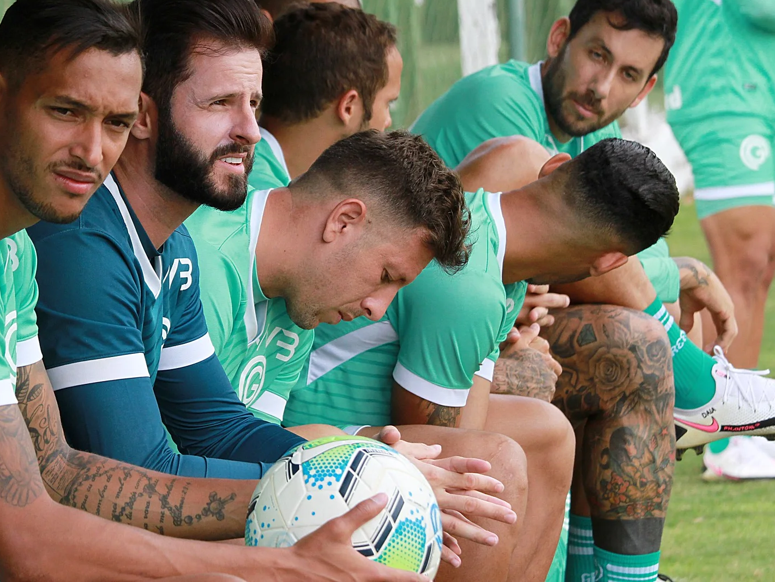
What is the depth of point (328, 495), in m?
4.38
